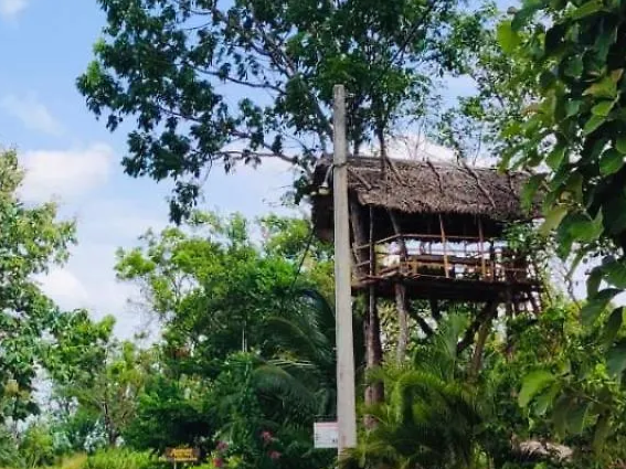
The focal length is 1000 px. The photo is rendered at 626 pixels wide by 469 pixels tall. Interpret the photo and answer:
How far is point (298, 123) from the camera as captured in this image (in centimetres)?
1986

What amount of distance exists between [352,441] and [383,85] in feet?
30.1

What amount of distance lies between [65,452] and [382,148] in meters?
25.9

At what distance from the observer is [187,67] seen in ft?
64.2

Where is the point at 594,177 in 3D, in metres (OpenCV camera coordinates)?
(1.56, -0.33, 5.84)

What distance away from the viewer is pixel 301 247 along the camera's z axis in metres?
30.9

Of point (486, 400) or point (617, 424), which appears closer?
point (617, 424)

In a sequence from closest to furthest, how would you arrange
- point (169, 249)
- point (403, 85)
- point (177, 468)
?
point (403, 85) < point (177, 468) < point (169, 249)

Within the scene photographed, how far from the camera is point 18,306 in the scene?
19072mm

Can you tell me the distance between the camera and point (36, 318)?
19.0m

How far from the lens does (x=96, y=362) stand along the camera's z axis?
110 ft

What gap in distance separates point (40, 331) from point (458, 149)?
9138 mm

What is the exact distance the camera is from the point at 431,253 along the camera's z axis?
17.0 m

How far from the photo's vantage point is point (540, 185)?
6.03m

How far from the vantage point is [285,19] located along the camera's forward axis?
768 inches

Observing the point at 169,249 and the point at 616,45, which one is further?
the point at 169,249

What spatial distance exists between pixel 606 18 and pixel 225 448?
1358 cm

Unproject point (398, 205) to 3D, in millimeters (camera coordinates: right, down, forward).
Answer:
(1388, -495, 17130)

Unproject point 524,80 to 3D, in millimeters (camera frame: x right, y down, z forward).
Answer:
(1256, -936, 6191)

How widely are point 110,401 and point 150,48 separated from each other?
24383mm

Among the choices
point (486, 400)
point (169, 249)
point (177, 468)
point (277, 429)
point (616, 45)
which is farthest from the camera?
point (169, 249)

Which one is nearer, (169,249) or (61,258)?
(61,258)

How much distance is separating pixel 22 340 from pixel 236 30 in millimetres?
7377
